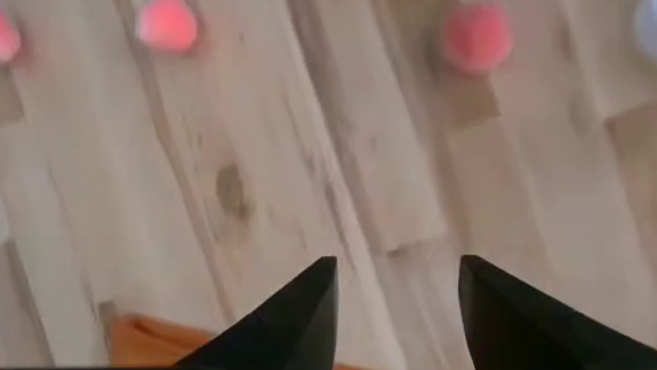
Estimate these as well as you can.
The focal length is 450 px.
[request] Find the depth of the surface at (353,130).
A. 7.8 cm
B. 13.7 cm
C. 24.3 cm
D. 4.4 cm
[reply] C. 24.3 cm
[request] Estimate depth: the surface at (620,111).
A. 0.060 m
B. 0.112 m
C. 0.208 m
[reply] C. 0.208 m
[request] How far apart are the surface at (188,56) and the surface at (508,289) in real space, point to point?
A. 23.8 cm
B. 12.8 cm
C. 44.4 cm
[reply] A. 23.8 cm
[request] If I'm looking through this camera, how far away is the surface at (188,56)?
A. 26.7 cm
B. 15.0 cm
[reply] A. 26.7 cm
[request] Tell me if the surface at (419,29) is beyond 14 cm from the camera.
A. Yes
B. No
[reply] A. Yes
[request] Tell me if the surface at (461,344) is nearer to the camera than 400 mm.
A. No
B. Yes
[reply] B. Yes
